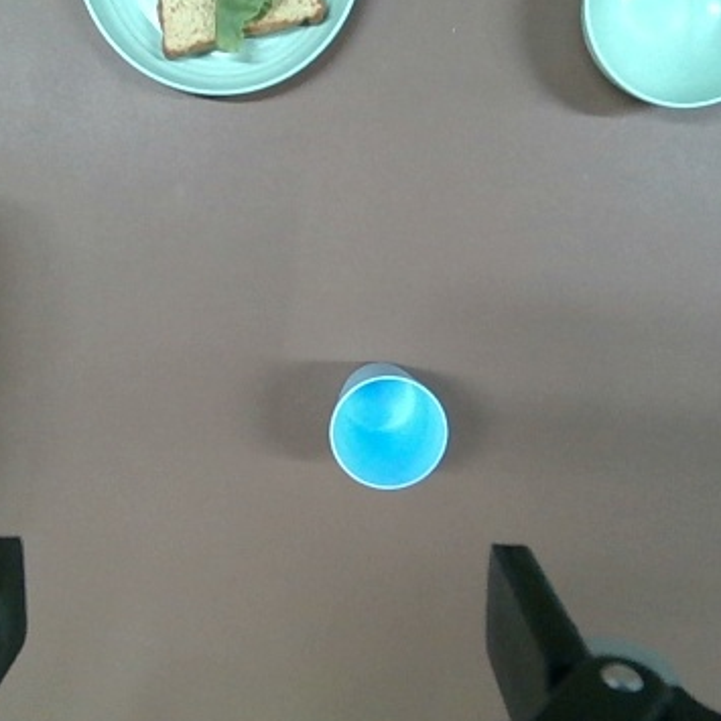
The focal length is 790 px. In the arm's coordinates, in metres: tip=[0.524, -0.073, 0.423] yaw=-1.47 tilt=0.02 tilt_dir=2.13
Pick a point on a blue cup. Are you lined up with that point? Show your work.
Blue cup: pixel (388, 431)
Where the gripper would land: (306, 315)
Offset right in the picture ≈ 0.060 m
Offset up in the picture ≈ -0.087 m
Picture right, in the arm's axes = (cos(yaw), sin(yaw)) = (cos(-1.47), sin(-1.47)) = (0.101, -0.995)
Picture up, in the arm's axes = (-sin(yaw), cos(yaw)) = (0.995, 0.101)
Move = offset right × picture right + offset up × picture up = 0.060 × (0.101, -0.995) + (-0.087) × (0.995, 0.101) = (-0.081, -0.068) m
New position = tip + move = (0.524, -0.073) + (-0.081, -0.068) = (0.443, -0.141) m
Length of the move = √((-0.081)² + (-0.068)²) = 0.106 m
Lined up (within 0.02 m)? 0.106 ≥ 0.02, so no
